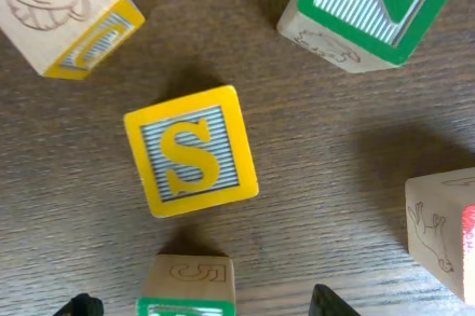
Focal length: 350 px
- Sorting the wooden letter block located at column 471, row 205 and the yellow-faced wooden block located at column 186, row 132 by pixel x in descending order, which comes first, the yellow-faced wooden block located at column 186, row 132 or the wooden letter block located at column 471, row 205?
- the wooden letter block
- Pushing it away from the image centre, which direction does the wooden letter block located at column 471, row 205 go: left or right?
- right
